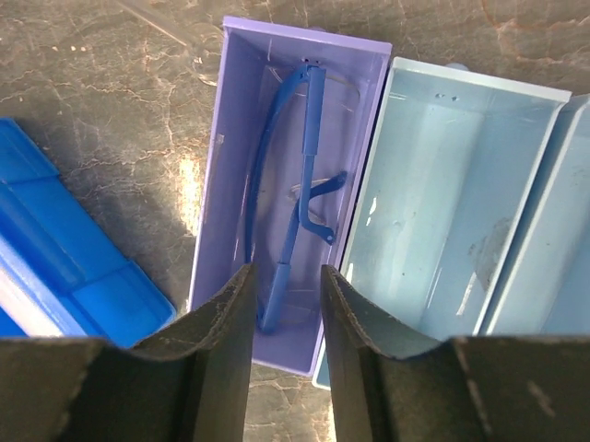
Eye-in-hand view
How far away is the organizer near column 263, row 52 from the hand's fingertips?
Approximately 12.2 cm
